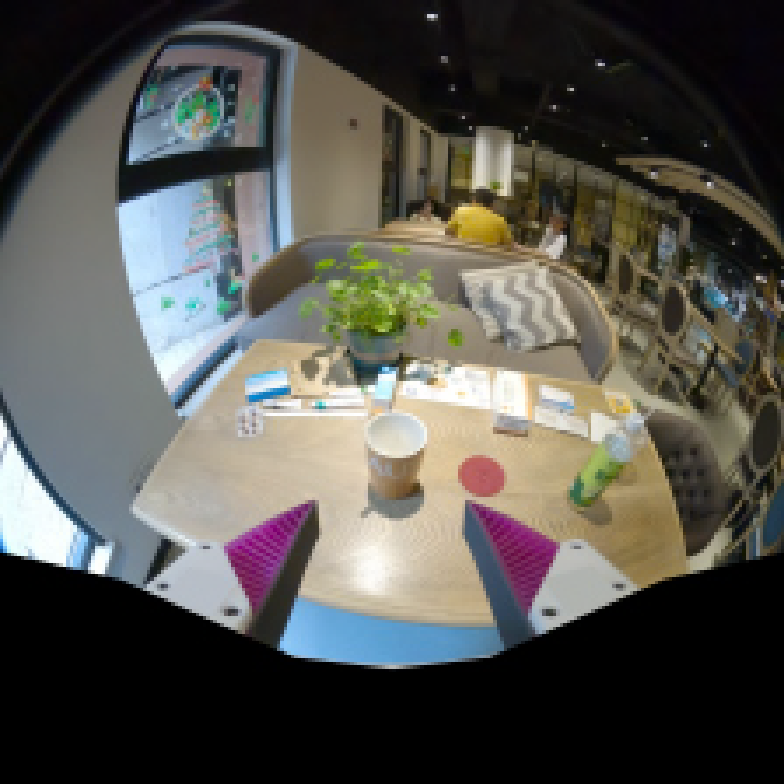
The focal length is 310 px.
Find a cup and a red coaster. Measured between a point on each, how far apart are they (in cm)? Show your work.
Cup: at (397, 442), depth ≈ 48.7 cm
Red coaster: at (484, 477), depth ≈ 52.6 cm
Offset in the image plane ≈ 17.7 cm
Depth offset = 52.6 - 48.7 = 3.9 cm
Distance = sqrt(offset in the image plane^2 + depth offset^2) = sqrt(17.7^2 + 3.9^2) = 18.1 cm
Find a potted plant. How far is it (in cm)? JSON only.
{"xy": [372, 302], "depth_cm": 63.7}
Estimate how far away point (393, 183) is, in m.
3.847
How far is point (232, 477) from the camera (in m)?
0.494
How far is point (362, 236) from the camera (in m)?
1.573
